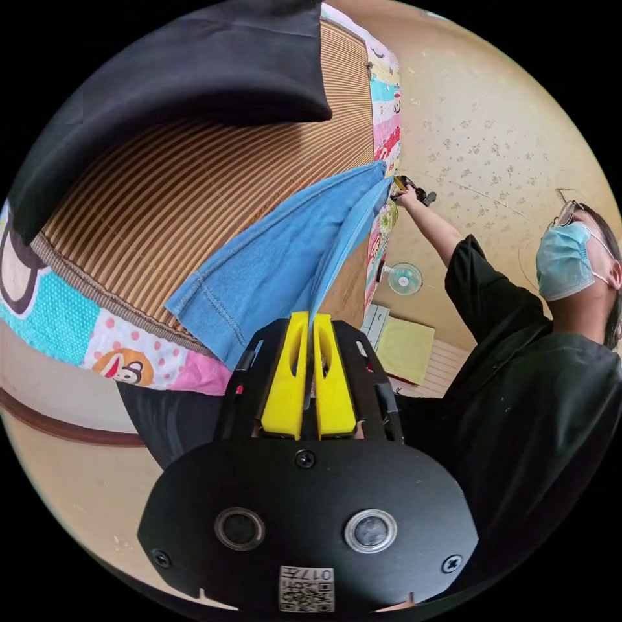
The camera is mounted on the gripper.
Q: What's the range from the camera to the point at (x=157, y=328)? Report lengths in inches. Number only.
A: 7.1
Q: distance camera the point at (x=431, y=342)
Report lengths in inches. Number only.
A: 113.8
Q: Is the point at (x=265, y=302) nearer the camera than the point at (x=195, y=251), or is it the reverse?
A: point at (x=195, y=251)
